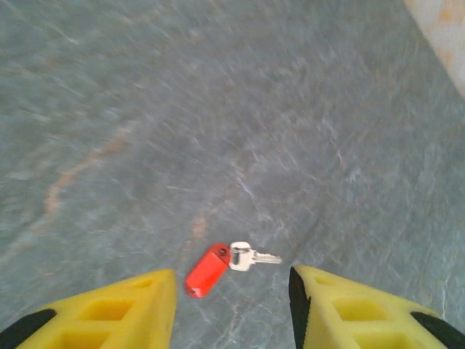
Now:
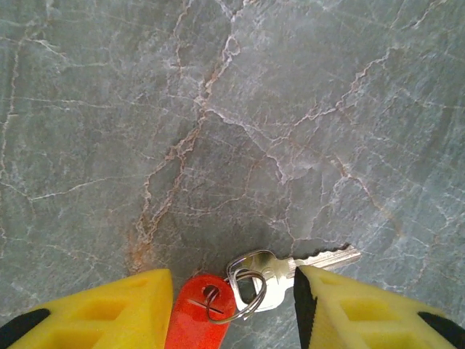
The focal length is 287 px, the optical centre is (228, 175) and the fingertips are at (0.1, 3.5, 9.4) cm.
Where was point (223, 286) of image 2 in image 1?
[228, 251]
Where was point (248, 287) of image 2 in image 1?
[235, 257]
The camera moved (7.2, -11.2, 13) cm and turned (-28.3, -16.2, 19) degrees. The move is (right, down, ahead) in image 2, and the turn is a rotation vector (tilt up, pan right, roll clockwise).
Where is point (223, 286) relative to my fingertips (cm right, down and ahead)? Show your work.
Same point in image 1: (228, 251)
Lens distortion: small
Corrected for the turn = (228, 251) rotated by (28.3, 16.2, -19) degrees = (313, 89)
Disparity in y = 89 - 286 = -197 px
Pixels from centre = 89 - 175 = -86 px
Depth = (focal length * move down - pixels from centre * move ahead) / disparity = (287 * (-11.2) - (-86) * 13) / (-197) = (-3214.4 - (-1118)) / (-197) = -2096.4 / (-197) = 10.6 cm
Right of the camera = (x - centre x) * depth / focal length = (223 - 228) * 10.6 / 287 = -0.2 cm
Down from the camera = (y - centre y) * depth / focal length = (286 - 175) * 10.6 / 287 = 4.1 cm
From the fingertips = (right, down, depth) - fingertips = (-0.2, 4.1, 10.6) - (0.1, 3.5, 9.4) = (-0.3, 0.6, 1.2) cm
Between the fingers? maybe
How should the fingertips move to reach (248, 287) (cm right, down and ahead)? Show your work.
Same point in image 1: (235, 257)
Lens distortion: small
Corrected for the turn = (235, 257) rotated by (28.3, 16.2, -19) degrees = (322, 93)
Disparity in y = 93 - 287 = -194 px
Pixels from centre = 93 - 175 = -82 px
Depth = (focal length * move down - pixels from centre * move ahead) / disparity = (287 * (-11.2) - (-82) * 13) / (-194) = (-3214.4 - (-1066)) / (-194) = -2148.4 / (-194) = 11.1 cm
Right of the camera = (x - centre x) * depth / focal length = (248 - 228) * 11.1 / 287 = 0.8 cm
Down from the camera = (y - centre y) * depth / focal length = (287 - 175) * 11.1 / 287 = 4.3 cm
From the fingertips = (right, down, depth) - fingertips = (0.8, 4.3, 11.1) - (0.1, 3.5, 9.4) = (0.7, 0.8, 1.7) cm
Between the fingers? maybe
